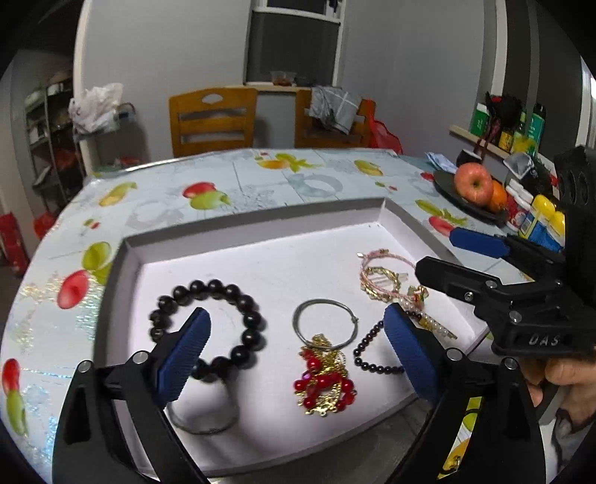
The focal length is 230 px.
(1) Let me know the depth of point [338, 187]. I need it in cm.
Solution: 35.8 centimetres.
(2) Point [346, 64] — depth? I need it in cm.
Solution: 97.6 centimetres.
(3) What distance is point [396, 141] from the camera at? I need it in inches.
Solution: 38.6 inches.
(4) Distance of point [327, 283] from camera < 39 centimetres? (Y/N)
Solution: Y.
